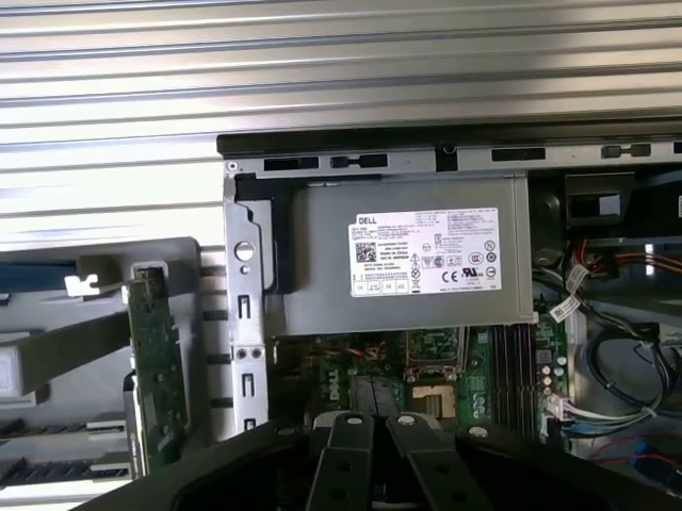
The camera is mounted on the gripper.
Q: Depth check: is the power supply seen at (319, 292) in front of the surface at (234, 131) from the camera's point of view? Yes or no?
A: yes
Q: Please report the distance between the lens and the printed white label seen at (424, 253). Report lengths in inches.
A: 8.5 inches
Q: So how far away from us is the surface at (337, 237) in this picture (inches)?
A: 8.5 inches
